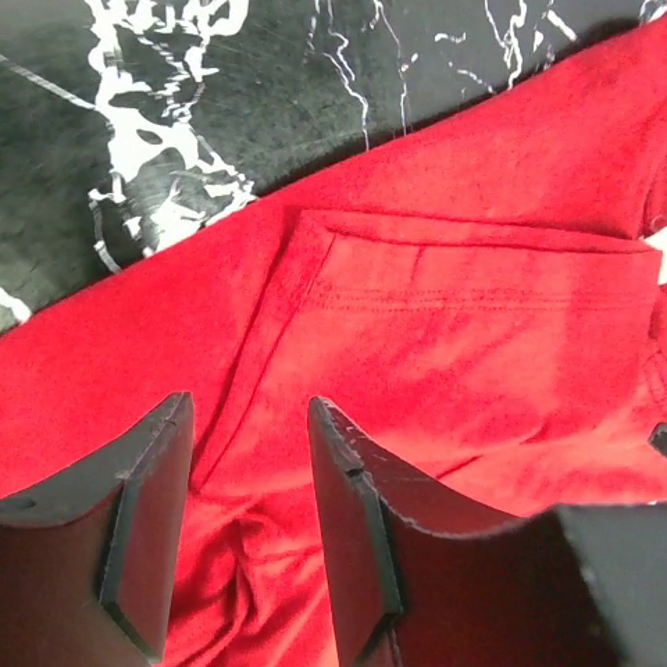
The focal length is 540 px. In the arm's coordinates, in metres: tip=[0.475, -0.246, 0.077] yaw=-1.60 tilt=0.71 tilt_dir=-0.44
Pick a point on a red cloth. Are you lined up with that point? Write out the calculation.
Red cloth: pixel (453, 284)
Spot straight below the gripper: (208, 365)
Gap right in the picture ≈ 0.097 m
Gap up in the picture ≈ 0.027 m
Picture right, in the arm's axes = (cos(yaw), sin(yaw)) = (cos(-1.60), sin(-1.60)) = (-0.029, -1.000)
Picture up, in the arm's axes = (-sin(yaw), cos(yaw)) = (1.000, -0.029)
Move = gap right × picture right + gap up × picture up = 0.097 × (-0.029, -1.000) + 0.027 × (1.000, -0.029) = (0.024, -0.098) m
Goal = tip + move = (0.475, -0.246) + (0.024, -0.098) = (0.499, -0.344) m
Length of the move = √(0.024² + (-0.098)²) = 0.101 m
Lined up (within 0.02 m)? 0.101 ≥ 0.02, so no
